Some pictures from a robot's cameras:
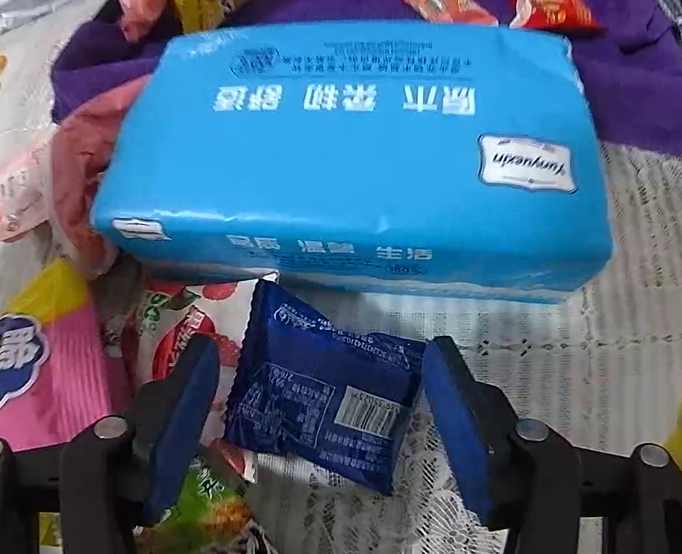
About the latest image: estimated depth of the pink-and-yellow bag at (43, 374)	4.1 inches
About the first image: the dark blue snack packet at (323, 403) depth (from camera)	4.9 inches
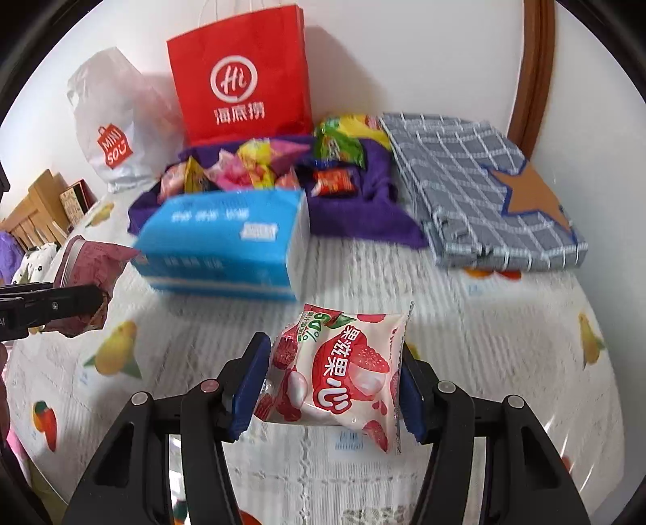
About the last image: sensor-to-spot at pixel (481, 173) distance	12.0 inches
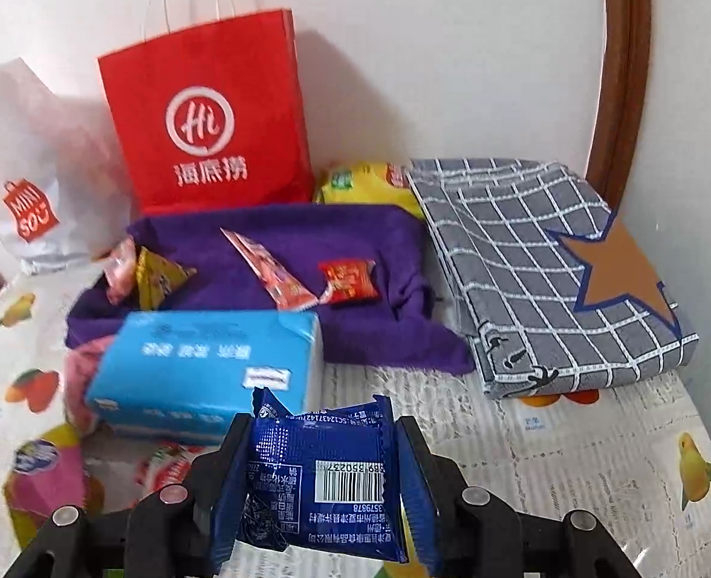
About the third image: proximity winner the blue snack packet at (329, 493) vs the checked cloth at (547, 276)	the blue snack packet
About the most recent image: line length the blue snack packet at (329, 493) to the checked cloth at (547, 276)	13.1 inches
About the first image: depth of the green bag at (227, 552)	3.7 inches
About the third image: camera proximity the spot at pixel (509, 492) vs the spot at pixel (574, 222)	the spot at pixel (509, 492)
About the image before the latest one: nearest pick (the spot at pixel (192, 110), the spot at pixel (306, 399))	the spot at pixel (306, 399)
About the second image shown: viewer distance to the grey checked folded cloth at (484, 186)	11.2 inches
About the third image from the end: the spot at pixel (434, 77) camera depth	4.6 inches
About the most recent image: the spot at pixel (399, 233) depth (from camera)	15.3 inches
